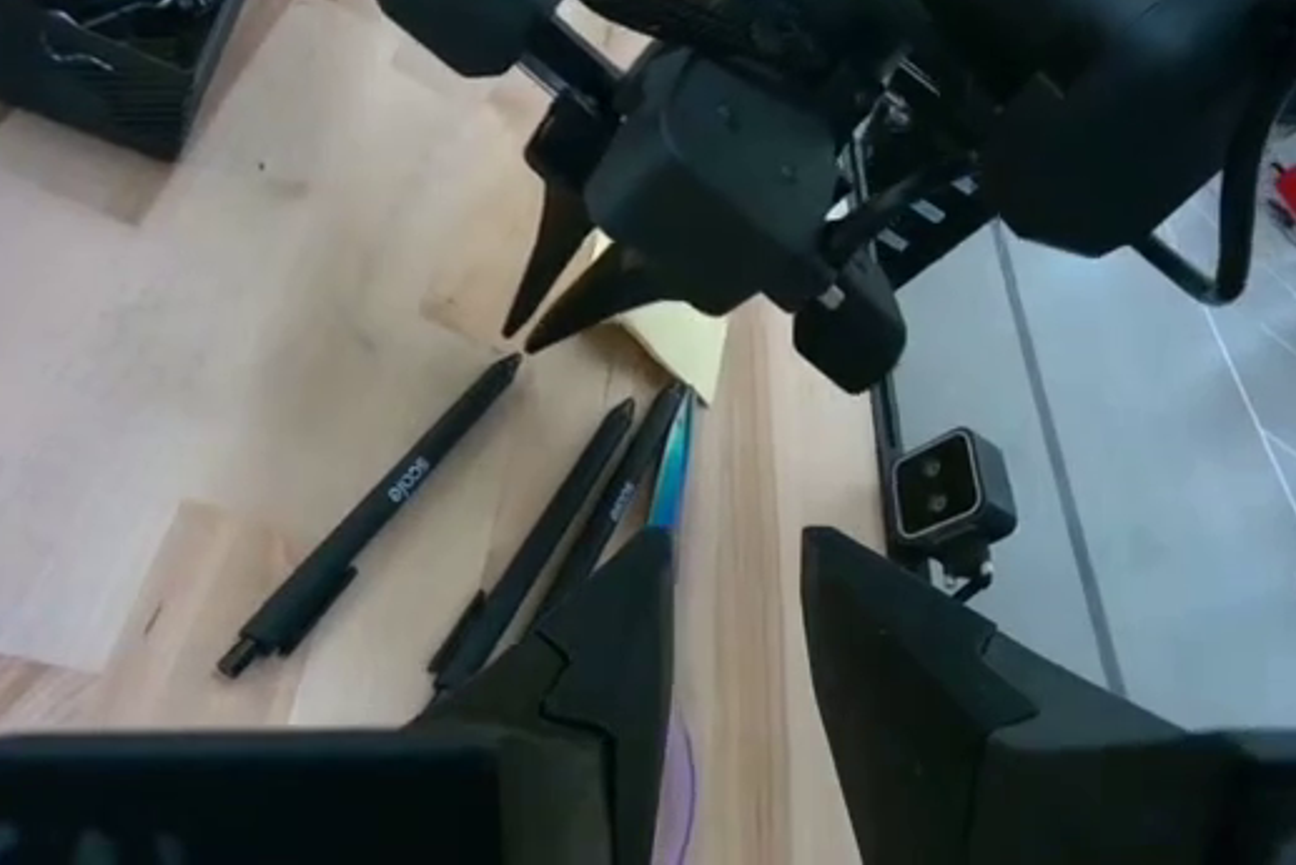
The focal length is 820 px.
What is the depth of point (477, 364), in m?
0.296
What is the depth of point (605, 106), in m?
0.229
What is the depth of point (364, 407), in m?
0.263
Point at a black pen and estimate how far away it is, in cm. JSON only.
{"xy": [289, 615], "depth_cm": 21.6}
